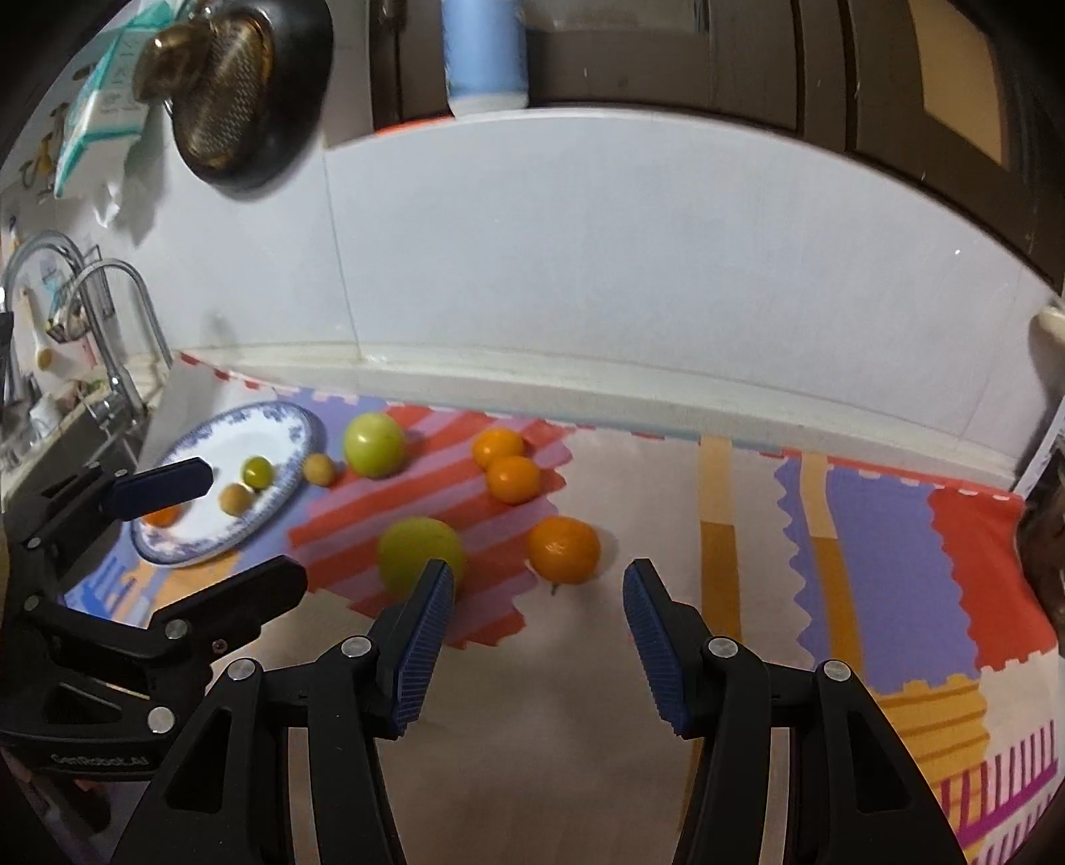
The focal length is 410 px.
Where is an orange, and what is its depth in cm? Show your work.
Position in the image: (564, 545)
Edge pixels: (528, 550), (600, 550)
Size in pixels = 600 - 528 = 72 px
Real size ≈ 3.9 cm
Distance from the camera = focal length * real size / size in pixels = 410 * 3.9 / 72 = 22.2 cm
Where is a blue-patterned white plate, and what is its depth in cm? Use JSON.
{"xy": [275, 430], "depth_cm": 34.2}
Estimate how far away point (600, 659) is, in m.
0.192
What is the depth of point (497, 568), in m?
0.237
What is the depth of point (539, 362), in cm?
31.7
